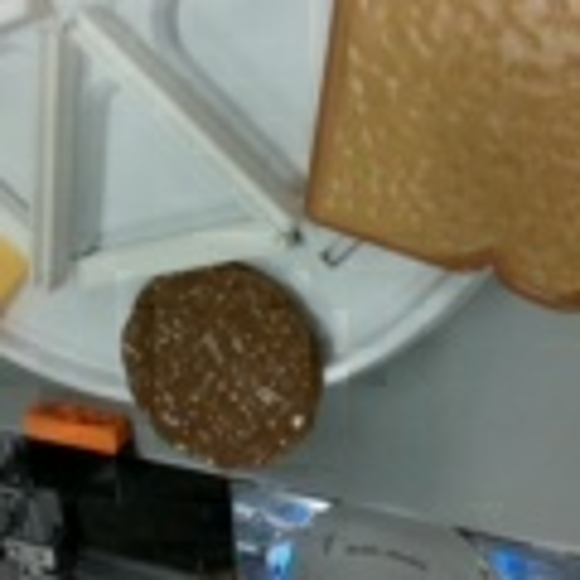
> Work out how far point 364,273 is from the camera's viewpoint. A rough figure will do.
Roughly 22 centimetres.
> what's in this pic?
A blurry close-up of a slice of bread and a speckled brown patty at a white plate with raised triangular dividers, on a grey surface, with a small orange block nearby.
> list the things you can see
bread slice, brown patty, white divided plate, orange block, yellow piece at left edge, dark and shiny items at bottom
